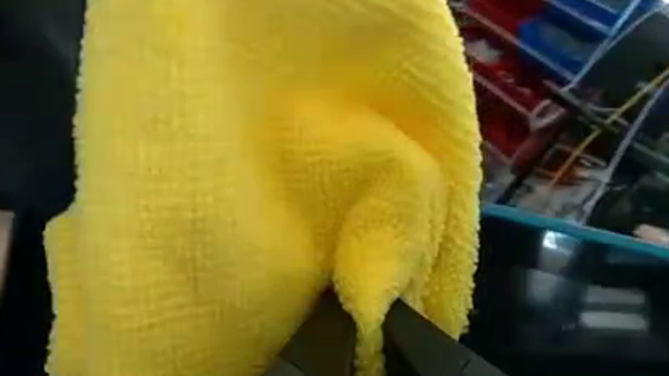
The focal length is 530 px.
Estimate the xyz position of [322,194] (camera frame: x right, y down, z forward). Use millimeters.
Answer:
(-2, 1, 98)

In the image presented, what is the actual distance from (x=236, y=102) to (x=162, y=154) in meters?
0.02

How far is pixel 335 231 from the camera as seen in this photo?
9.8cm

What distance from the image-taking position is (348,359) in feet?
0.24

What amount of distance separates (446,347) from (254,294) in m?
0.03

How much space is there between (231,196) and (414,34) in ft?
0.15

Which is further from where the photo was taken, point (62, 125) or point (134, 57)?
point (62, 125)

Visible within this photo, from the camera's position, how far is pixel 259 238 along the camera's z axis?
0.09 metres

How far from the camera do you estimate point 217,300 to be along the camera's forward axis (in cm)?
9.0

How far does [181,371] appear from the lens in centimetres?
9.1

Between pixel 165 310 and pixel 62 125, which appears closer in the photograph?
pixel 165 310

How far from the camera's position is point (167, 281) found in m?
0.09

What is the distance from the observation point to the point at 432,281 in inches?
4.04

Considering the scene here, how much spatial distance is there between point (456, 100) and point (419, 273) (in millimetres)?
35

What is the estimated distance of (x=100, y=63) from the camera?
90 mm

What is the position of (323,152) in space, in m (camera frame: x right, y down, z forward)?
(-0.002, -0.006, 0.098)

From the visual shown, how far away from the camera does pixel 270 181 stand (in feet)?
0.32

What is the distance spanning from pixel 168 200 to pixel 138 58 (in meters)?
0.02

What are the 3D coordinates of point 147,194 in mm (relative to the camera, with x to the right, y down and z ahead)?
(-32, 1, 88)
